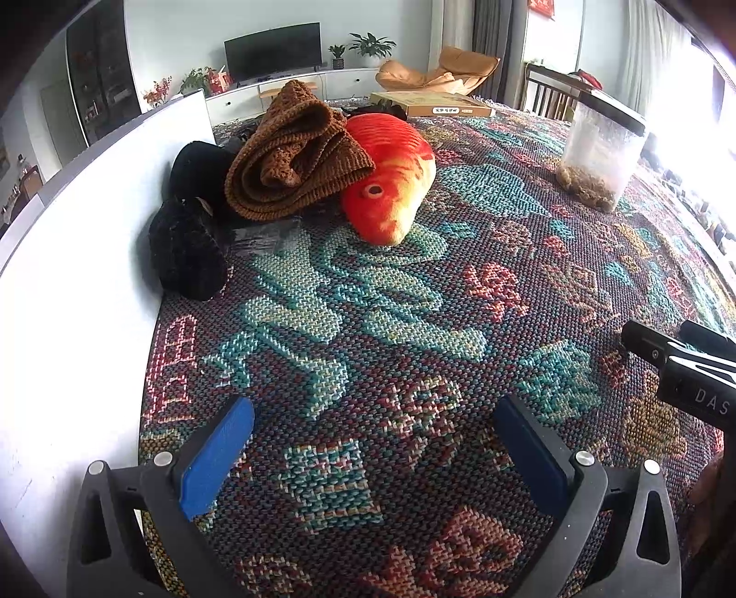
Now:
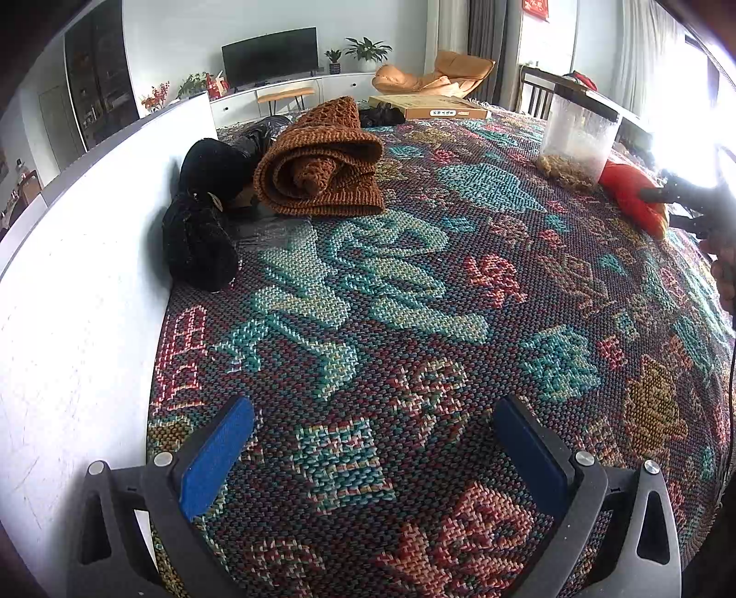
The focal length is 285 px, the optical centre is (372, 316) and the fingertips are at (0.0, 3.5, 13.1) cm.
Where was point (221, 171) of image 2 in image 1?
[210, 175]
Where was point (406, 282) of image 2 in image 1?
[402, 293]
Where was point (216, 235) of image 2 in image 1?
[200, 245]
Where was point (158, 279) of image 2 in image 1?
[148, 287]
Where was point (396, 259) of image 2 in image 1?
[392, 268]
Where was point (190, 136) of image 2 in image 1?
[183, 136]
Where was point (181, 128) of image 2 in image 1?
[175, 126]
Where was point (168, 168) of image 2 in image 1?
[159, 170]
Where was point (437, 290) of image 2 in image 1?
[433, 302]
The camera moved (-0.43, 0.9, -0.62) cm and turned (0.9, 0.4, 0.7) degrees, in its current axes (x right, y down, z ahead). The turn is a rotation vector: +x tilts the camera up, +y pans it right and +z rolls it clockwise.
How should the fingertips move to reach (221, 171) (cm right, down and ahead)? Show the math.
Same point in image 1: (210, 175)
Lens distortion: too large to triangulate
Depth ≈ 15.6 cm
Right of the camera ≈ -10.4 cm
Down from the camera ≈ -9.9 cm
Offset = (right, down, depth) − fingertips = (-10.4, -9.9, 15.6) − (0.0, 3.5, 13.1) = (-10.4, -13.4, 2.5) cm
Between the fingers? no
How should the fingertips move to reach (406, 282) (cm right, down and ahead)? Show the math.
Same point in image 1: (402, 293)
Lens distortion: small
Without the rotation = (402, 293) rotated by (-0.9, -0.4, -0.7) degrees = (400, 297)
Shift in y = 297 − 282 = 15 px
Pixels from centre = 297 − 316 = -19 px
Depth = (focal length × move down − pixels from centre × move ahead) ÷ shift = (285 × 0.9 − (-19) × (-0.62)) ÷ 15 = (256.5 − 11.78) ÷ 15 = 244.72 ÷ 15 = 16.3 cm
Right of the camera = (x − centre x) × depth ÷ focal length = (406 − 372) × 16.3 ÷ 285 = 1.9 cm
Down from the camera = (y − centre y) × depth ÷ focal length = (282 − 316) × 16.3 ÷ 285 = -1.9 cm
Offset = (right, down, depth) − fingertips = (1.9, -1.9, 16.3) − (0.0, 3.5, 13.1) = (1.9, -5.4, 3.2) cm
Between the fingers? no
